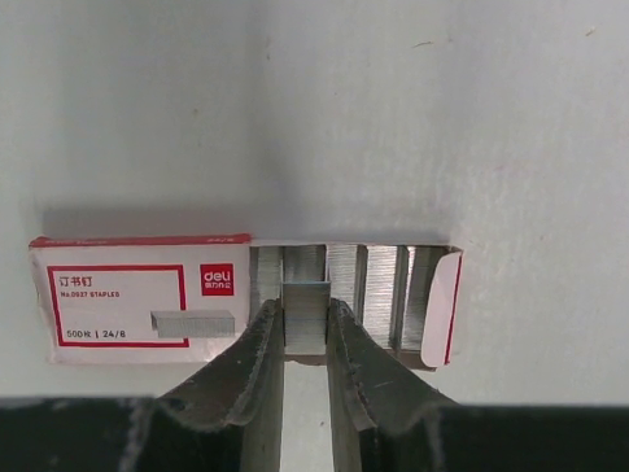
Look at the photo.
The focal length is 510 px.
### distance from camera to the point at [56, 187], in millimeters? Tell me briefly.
Depth: 159 mm.

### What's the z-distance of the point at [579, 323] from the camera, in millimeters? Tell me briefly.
The depth is 165 mm.

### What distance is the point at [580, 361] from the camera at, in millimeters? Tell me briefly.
167 mm, roughly.

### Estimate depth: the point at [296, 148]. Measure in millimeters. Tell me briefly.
I'd estimate 156 mm.

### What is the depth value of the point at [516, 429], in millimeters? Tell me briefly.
Close to 33 mm.

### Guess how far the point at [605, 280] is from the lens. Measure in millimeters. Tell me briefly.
About 162 mm.

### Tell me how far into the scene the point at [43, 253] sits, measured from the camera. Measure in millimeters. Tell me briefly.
About 153 mm from the camera.

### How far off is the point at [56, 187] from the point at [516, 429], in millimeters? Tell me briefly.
I get 160 mm.

